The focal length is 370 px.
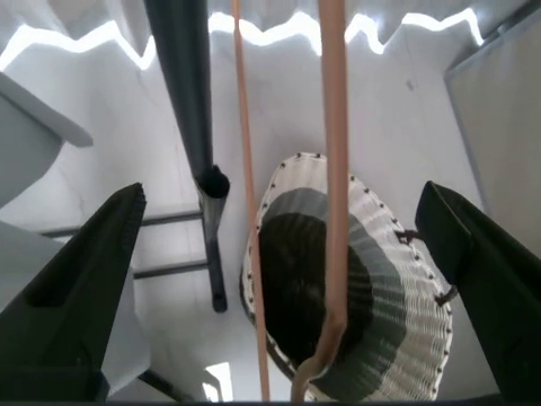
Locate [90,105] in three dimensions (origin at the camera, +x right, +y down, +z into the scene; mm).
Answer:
(-543, -295, 1070)

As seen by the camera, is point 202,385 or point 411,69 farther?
point 411,69

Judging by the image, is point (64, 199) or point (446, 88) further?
point (446, 88)

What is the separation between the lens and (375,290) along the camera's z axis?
94.4cm

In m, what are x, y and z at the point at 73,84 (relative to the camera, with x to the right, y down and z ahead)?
(-0.597, -0.361, 1.071)

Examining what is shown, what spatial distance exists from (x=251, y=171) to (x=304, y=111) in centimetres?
27.4

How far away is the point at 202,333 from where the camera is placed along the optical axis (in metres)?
1.02

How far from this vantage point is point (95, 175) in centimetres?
103.4

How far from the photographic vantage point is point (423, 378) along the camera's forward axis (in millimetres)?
688

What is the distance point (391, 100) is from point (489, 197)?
462 mm

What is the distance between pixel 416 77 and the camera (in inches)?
51.10

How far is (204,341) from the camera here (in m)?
1.02

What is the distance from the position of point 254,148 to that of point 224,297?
0.46 metres

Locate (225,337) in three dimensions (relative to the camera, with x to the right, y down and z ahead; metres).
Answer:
(-0.127, 0.381, 1.027)

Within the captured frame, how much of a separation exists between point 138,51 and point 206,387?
1.02 m

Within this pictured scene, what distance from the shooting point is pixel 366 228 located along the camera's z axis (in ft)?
2.68

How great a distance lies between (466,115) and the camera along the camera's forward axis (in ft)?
4.21

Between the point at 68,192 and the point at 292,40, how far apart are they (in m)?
0.85

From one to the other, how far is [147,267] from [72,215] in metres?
0.25

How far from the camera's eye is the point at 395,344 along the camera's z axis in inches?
32.19
